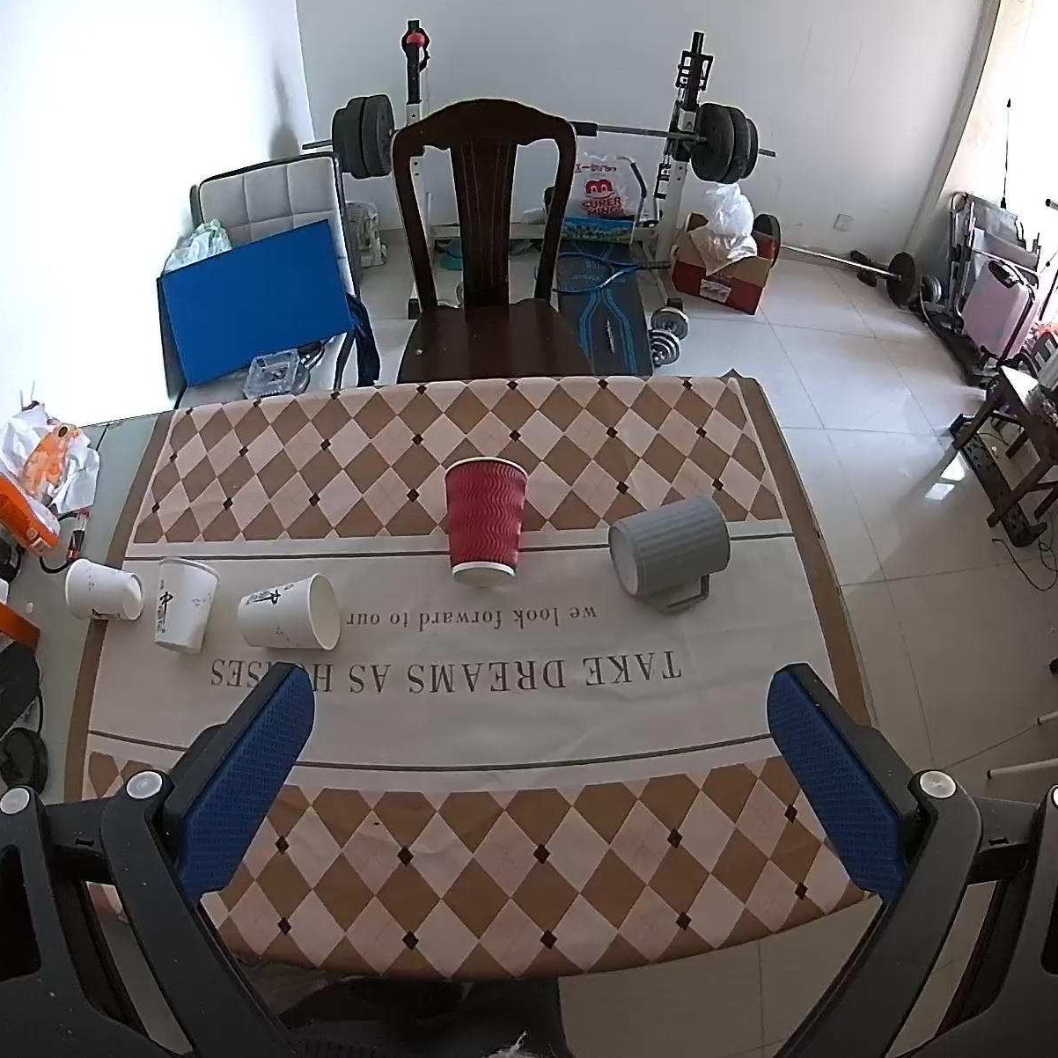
Q: Does a leftward nudge carry the white paper cup at (297, 614) away from the centre or toward the centre of the image?
A: away from the centre
Q: If the photo were cut vertically halfway between the red paper cup at (483, 488) and the grey ribbed mug, would the red paper cup at (483, 488) be on the left or right piece?
A: left
Q: If a robot misplaced the grey ribbed mug onto the white paper cup at (297, 614)'s location, which direction in the image fixes it, left or right?
A: right
